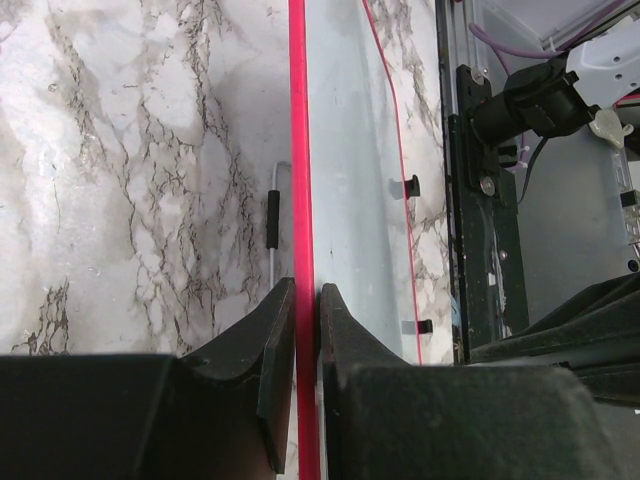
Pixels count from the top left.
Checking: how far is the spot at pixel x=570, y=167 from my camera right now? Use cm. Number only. 71
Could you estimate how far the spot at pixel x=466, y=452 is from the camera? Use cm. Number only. 3
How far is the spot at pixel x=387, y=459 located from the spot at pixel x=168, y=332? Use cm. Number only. 28
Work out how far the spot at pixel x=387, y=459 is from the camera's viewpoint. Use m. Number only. 0.03
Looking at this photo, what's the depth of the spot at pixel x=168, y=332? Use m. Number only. 0.28
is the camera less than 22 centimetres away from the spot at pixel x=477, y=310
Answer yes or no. No.
